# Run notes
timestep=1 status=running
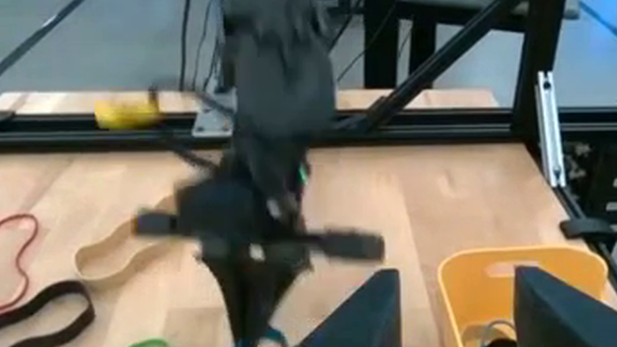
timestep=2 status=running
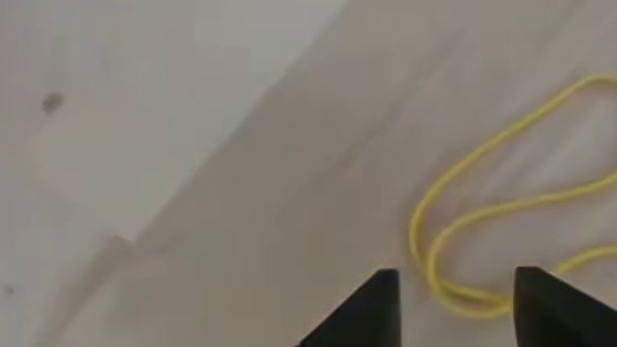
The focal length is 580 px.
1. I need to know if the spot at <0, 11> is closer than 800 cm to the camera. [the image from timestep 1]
yes
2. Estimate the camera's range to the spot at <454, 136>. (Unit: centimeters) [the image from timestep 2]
14.8 cm
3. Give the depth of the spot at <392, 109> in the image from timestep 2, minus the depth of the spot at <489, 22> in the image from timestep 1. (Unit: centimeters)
-54.3 cm
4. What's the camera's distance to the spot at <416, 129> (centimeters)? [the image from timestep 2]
14.8 cm
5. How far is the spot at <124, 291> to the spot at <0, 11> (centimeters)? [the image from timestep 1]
396.0 cm
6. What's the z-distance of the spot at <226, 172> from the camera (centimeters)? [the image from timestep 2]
14.9 cm
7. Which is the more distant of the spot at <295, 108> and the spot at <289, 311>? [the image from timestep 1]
the spot at <289, 311>
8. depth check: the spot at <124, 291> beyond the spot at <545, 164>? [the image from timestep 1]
no
